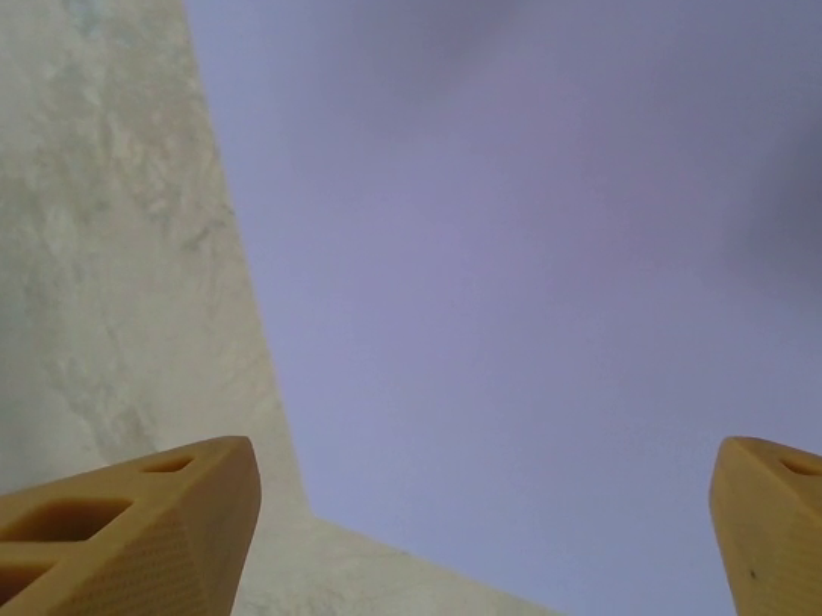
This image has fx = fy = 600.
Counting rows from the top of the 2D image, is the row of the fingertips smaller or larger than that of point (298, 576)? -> smaller
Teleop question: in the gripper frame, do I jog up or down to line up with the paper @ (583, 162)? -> up
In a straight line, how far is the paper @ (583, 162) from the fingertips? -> 69 millimetres
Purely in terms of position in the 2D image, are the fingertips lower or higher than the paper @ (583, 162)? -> lower
